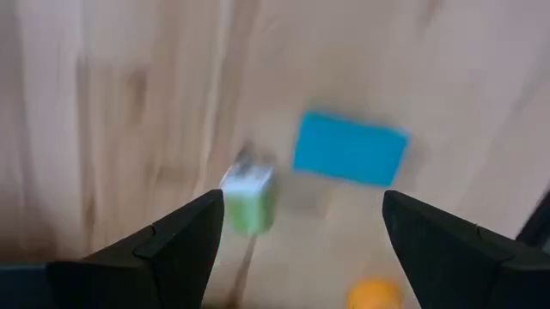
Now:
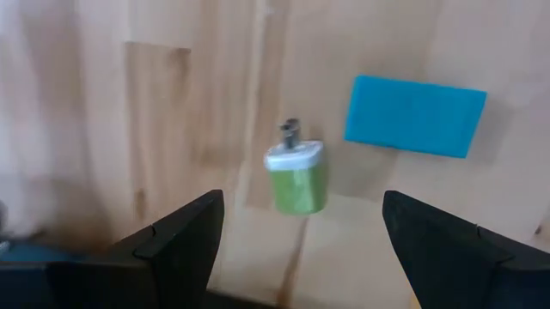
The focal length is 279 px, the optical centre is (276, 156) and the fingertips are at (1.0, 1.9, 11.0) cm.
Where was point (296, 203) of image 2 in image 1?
[250, 223]
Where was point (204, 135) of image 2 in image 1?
[160, 154]
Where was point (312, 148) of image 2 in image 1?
[264, 173]
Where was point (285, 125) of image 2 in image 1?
[241, 151]
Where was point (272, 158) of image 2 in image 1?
[230, 181]
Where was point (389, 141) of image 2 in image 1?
[331, 170]
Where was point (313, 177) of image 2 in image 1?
[265, 199]
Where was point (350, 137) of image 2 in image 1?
[298, 166]
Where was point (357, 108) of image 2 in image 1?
[303, 144]
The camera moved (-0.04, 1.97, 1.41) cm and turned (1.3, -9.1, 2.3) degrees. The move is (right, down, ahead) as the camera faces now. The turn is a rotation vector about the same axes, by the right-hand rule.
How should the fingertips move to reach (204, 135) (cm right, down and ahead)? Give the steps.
Match in image 1: (160, 154)
Lens distortion: small
Corrected for the turn = (160, 154) rotated by (-1.3, 9.1, -2.3) degrees = (209, 164)
Shift in y = 164 − 135 = 29 px
Pixels from centre = 164 − 156 = 8 px
Depth = (focal length × move down − pixels from centre × move ahead) ÷ shift = (279 × 1.97 − 8 × 1.41) ÷ 29 = (549.63 − 11.28) ÷ 29 = 538.35 ÷ 29 = 18.6 cm
Right of the camera = (x − centre x) × depth ÷ focal length = (204 − 276) × 18.6 ÷ 279 = -4.8 cm
Down from the camera = (y − centre y) × depth ÷ focal length = (135 − 156) × 18.6 ÷ 279 = -1.4 cm
From the fingertips = (right, down, depth) − fingertips = (-4.8, -1.4, 18.6) − (1.0, 1.9, 11.0) = (-5.8, -3.3, 7.6) cm
Would closing now pinch that exact spot? no
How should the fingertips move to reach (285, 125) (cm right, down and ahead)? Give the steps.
Match in image 1: (241, 151)
Lens distortion: small
Corrected for the turn = (241, 151) rotated by (-1.3, 9.1, -2.3) degrees = (285, 158)
Shift in y = 158 − 125 = 33 px
Pixels from centre = 158 − 156 = 2 px
Depth = (focal length × move down − pixels from centre × move ahead) ÷ shift = (279 × 1.97 − 2 × 1.41) ÷ 33 = (549.63 − 2.82) ÷ 33 = 546.81 ÷ 33 = 16.6 cm
Right of the camera = (x − centre x) × depth ÷ focal length = (285 − 276) × 16.6 ÷ 279 = 0.5 cm
Down from the camera = (y − centre y) × depth ÷ focal length = (125 − 156) × 16.6 ÷ 279 = -1.8 cm
From the fingertips = (right, down, depth) − fingertips = (0.5, -1.8, 16.6) − (1.0, 1.9, 11.0) = (-0.5, -3.7, 5.6) cm
Would closing now pinch that exact spot? no
